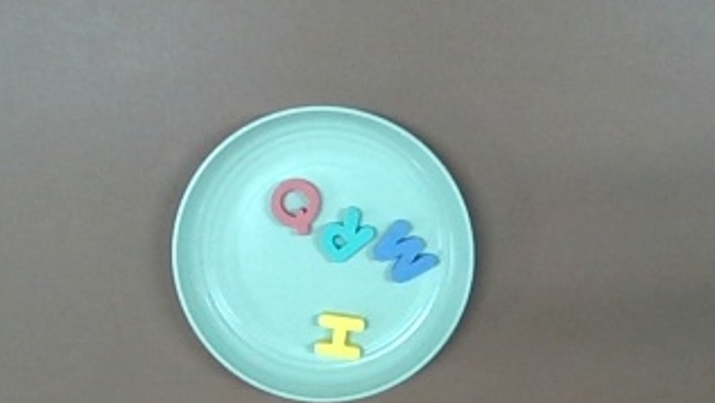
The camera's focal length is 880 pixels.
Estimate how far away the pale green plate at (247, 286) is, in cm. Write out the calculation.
True size ≈ 20.1 cm
Edges: (173, 254), (476, 254)
Apparent size = 476 − 173 = 303 px
Depth = focal length × true size / apparent size = 880 × 20.1 / 303 = 58.4 cm
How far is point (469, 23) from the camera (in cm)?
58.3
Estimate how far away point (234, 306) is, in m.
0.604
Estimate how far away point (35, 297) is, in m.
0.606
